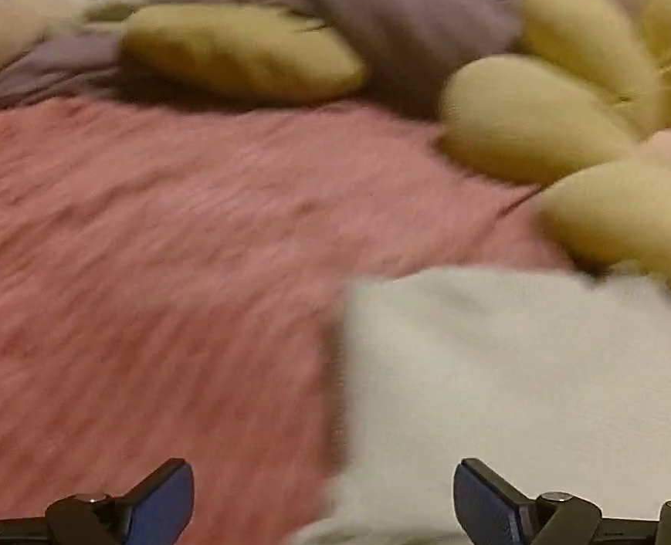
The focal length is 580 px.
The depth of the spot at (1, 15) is 58.7 cm.
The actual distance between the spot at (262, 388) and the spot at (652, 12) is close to 58.1 cm.
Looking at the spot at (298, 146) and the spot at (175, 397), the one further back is the spot at (298, 146).
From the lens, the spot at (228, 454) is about 22.4 cm away.
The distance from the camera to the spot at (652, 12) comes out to 52.4 cm.
